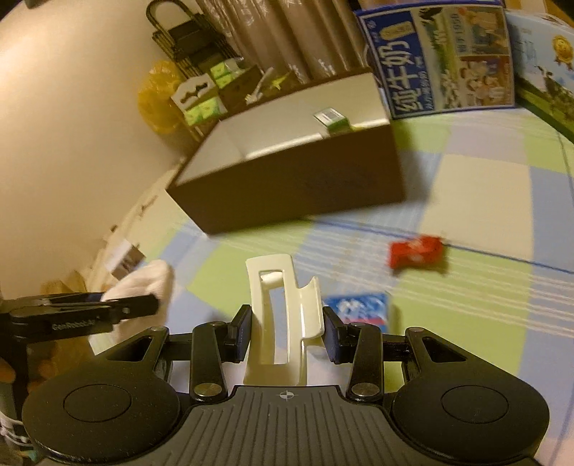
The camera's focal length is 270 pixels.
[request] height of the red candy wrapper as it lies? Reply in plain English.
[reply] It's 1.0 in tall.
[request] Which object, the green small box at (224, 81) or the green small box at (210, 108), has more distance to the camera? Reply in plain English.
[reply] the green small box at (224, 81)
